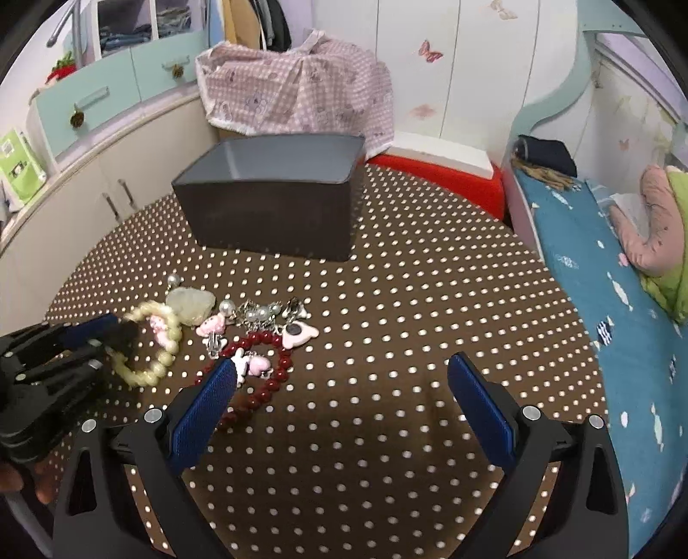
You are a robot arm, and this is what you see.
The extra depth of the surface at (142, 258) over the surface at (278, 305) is 43 millimetres.
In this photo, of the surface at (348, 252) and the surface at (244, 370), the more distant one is the surface at (348, 252).
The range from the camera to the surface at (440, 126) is 1190 millimetres.
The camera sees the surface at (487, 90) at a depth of 915 millimetres.
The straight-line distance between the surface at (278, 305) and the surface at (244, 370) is 49 millimetres.
